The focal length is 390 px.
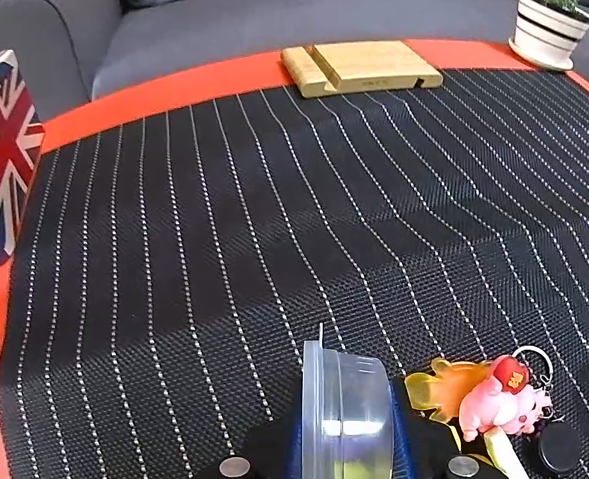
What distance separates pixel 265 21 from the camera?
21.36 inches

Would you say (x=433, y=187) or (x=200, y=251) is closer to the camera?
(x=200, y=251)

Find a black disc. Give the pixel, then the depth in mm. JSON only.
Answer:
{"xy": [559, 449], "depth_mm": 120}

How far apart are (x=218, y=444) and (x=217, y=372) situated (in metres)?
0.031

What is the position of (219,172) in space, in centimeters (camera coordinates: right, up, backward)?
(-4.8, 4.3, -24.6)

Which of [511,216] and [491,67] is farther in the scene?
[491,67]

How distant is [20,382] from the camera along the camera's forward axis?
154 mm

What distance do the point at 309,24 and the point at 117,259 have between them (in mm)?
472

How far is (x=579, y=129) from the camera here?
0.962ft

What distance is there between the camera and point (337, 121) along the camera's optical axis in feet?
0.914

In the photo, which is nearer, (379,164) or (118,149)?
(379,164)

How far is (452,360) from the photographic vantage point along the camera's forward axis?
0.520 ft

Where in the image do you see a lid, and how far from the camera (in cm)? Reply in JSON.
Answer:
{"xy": [314, 433], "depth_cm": 9.1}

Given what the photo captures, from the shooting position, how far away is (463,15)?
0.601 metres

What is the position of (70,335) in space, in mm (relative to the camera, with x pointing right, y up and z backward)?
(-116, -44, -173)

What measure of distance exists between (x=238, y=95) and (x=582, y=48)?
0.766 m

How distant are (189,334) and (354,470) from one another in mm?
99

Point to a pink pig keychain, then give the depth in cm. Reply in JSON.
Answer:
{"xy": [502, 404], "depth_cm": 12.1}

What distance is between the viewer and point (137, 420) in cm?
14.7

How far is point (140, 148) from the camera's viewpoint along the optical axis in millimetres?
271
